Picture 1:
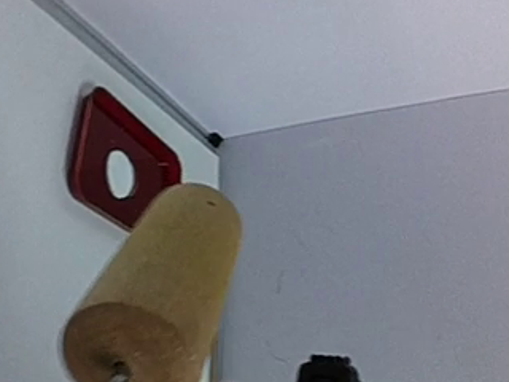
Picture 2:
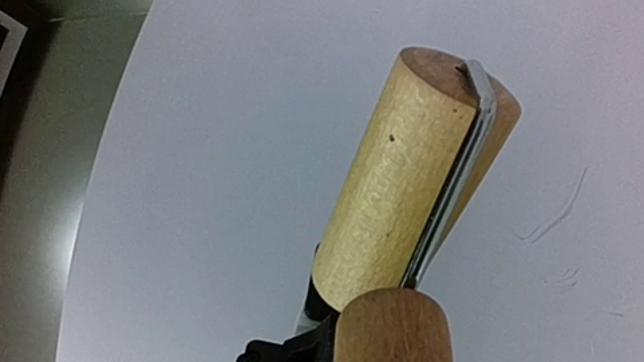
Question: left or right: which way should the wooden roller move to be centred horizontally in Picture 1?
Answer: Right.

